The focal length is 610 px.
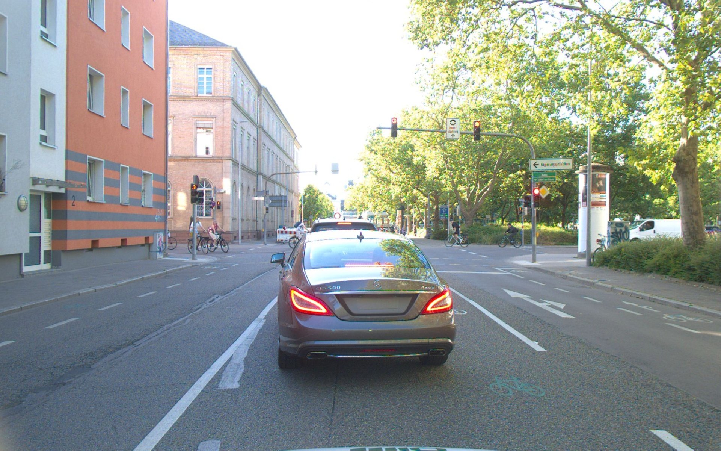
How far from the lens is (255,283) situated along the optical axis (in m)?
16.2

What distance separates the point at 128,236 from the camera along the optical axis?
22.6 metres

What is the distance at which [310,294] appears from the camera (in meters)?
5.75

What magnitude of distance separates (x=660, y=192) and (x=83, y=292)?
1803cm

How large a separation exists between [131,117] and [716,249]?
64.8 feet

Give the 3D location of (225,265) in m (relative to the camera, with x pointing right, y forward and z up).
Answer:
(-5.37, 23.17, -1.60)

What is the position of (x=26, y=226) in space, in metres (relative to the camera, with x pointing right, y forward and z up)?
(-8.71, 15.56, -0.10)

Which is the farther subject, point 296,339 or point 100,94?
point 100,94

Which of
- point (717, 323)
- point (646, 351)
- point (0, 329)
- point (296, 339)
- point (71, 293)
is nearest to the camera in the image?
point (296, 339)

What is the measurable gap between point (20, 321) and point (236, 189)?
37.2 meters

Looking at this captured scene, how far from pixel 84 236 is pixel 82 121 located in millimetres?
3402

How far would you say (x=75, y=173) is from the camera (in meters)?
18.2

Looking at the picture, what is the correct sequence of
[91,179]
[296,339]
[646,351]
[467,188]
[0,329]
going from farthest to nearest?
1. [467,188]
2. [91,179]
3. [0,329]
4. [646,351]
5. [296,339]

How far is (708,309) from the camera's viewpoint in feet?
39.0

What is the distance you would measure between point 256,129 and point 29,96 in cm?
4037

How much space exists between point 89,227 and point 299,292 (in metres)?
15.6

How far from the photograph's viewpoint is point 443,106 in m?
48.8

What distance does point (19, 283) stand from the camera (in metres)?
14.6

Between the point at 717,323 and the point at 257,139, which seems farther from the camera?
the point at 257,139

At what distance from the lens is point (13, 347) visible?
7.80m

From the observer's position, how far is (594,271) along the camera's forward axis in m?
20.0

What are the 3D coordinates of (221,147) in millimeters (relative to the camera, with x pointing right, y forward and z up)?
(-10558, 44205, 5160)

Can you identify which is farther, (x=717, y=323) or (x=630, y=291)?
(x=630, y=291)
